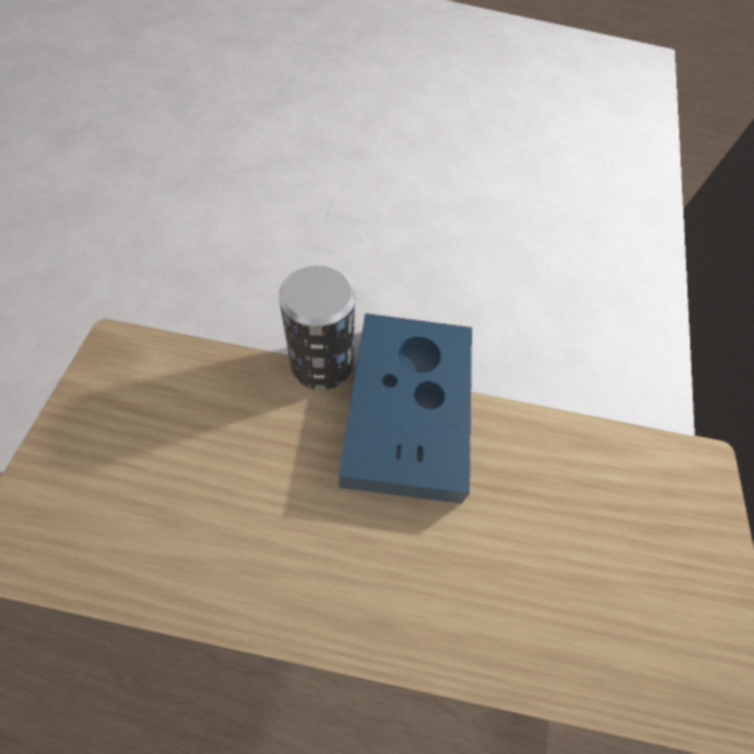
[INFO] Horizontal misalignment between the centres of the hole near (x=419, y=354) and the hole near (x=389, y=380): 4.5 cm
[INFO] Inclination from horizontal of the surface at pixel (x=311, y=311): 2°
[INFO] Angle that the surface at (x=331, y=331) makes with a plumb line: 0°
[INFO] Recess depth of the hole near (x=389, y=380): 1.2 cm
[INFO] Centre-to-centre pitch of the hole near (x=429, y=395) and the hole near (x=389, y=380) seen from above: 4.1 cm
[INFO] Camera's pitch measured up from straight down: 30°
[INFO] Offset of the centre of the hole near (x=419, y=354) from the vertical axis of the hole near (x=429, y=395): 4.7 cm
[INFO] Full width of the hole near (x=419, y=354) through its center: 4.4 cm
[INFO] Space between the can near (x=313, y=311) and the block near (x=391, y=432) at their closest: 0.5 cm
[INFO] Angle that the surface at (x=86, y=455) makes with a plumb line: 90°
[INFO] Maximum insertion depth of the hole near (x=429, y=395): 2.0 cm
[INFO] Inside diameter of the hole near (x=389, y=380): 1.6 cm
